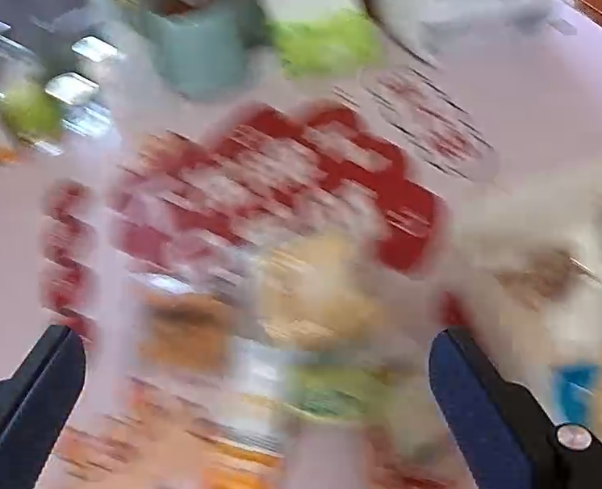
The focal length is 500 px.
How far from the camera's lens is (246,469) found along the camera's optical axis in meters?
0.327

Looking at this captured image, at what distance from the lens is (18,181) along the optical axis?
1.947 ft

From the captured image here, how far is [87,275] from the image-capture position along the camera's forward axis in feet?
1.579

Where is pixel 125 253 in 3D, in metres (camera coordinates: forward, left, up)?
(0.493, 0.181, -0.011)

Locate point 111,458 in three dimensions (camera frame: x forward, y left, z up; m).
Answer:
(0.360, 0.150, -0.179)

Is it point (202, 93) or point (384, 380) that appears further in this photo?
point (202, 93)

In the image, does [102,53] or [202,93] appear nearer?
[102,53]

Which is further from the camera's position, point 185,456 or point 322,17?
point 322,17

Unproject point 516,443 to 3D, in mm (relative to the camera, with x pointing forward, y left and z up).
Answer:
(76, -38, -35)

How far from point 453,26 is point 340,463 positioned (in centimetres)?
52.2

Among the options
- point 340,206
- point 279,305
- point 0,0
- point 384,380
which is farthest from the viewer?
point 0,0

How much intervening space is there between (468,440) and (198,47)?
1.930 ft

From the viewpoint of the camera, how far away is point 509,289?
39.1cm

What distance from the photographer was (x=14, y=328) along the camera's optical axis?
448 mm

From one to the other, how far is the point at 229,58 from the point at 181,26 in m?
0.084

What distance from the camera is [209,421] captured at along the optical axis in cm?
37.5

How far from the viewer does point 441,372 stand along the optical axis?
113mm

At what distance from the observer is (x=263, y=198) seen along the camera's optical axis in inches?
20.35

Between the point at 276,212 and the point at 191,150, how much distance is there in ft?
0.508

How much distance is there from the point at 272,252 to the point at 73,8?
1.541ft

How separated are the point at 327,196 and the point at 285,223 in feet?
0.174

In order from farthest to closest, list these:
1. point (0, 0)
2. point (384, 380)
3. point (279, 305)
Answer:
point (0, 0)
point (279, 305)
point (384, 380)

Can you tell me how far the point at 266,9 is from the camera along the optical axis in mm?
605
